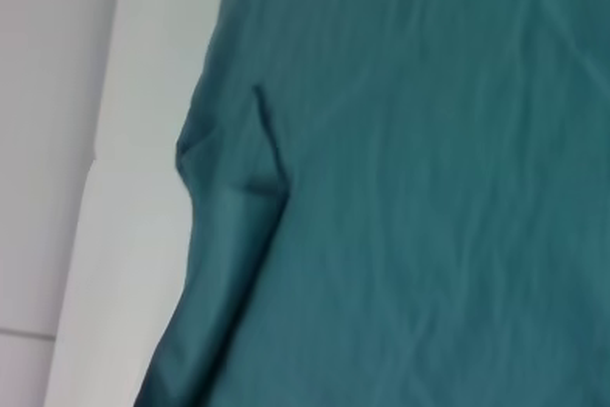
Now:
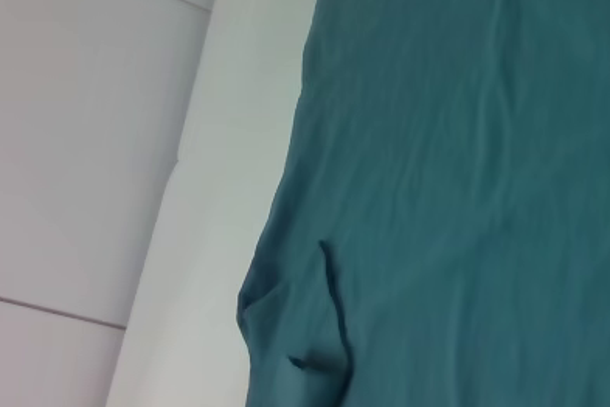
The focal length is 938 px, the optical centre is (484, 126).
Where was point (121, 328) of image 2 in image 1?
[51, 338]
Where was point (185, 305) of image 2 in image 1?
[116, 319]
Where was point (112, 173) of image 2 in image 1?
[26, 176]
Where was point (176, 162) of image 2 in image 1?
[95, 158]
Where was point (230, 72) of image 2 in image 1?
[144, 60]
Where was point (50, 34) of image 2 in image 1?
out of view
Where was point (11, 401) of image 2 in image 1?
out of view
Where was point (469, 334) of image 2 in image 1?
[424, 375]
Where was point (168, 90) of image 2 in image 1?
[80, 81]
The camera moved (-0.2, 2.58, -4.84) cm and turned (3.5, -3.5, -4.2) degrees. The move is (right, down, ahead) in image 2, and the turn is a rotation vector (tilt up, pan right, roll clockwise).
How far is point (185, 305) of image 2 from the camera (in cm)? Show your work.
Same point in image 1: (116, 319)
Lens distortion: small
With the camera's turn undone = (116, 319) rotated by (-3.5, 3.5, 4.2) degrees = (161, 349)
Parallax in y = 349 - 305 = 44 px
Pixels from centre = 349 - 126 = 223 px
Depth = (focal length * move down - pixels from centre * move ahead) / parallax = (938 * 2.58 - 223 * (-4.84)) / 44 = (2420.04 - (-1079.32)) / 44 = 3499.36 / 44 = 79.5 cm
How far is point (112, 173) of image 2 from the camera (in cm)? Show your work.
Same point in image 1: (26, 176)
Lens distortion: too large to triangulate
Estimated depth: about 100.7 cm
